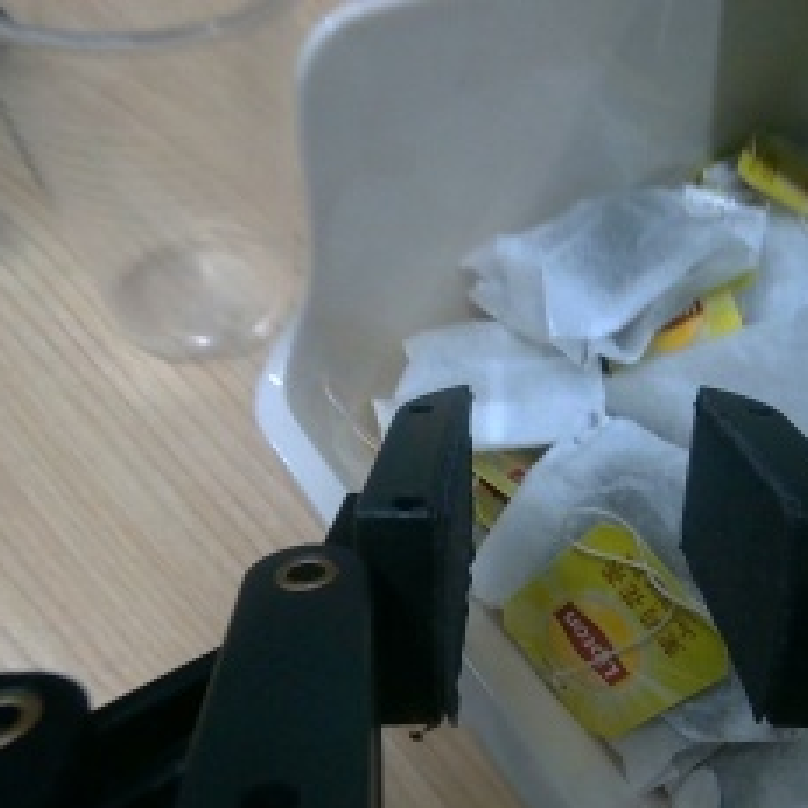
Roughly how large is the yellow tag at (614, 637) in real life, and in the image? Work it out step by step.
Actual size: about 3.3 cm
Endpoints: (554, 558), (669, 708)
Apparent size = sqrt((669 - 554)^2 + (708 - 558)^2) = 189 px
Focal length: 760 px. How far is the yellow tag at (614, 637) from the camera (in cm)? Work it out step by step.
Depth = focal length * actual size / apparent size = 760 * 3.3 / 189 = 13.3 cm
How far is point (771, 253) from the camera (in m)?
0.155
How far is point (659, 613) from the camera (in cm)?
13.4
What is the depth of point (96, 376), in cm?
19.4
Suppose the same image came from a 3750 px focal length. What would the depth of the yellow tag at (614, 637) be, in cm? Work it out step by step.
Depth = focal length * actual size / apparent size = 3750 * 3.3 / 189 = 65.5 cm
